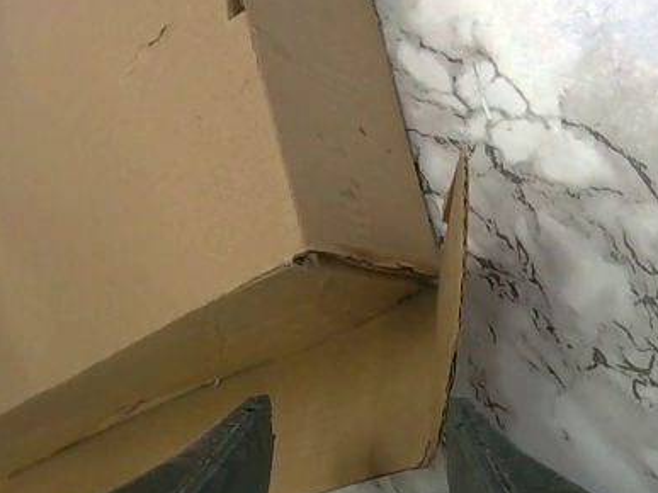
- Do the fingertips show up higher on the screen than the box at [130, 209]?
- no
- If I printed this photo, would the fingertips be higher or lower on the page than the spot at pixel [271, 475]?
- higher
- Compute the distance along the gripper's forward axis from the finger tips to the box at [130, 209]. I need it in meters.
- 0.051 m
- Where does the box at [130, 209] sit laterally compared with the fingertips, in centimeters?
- 5.9 cm left
